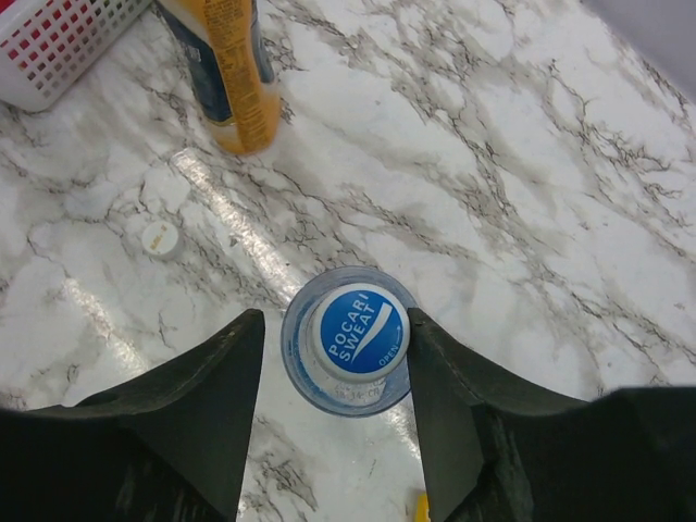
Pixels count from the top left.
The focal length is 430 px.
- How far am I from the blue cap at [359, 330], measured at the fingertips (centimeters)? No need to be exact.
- about 2 cm
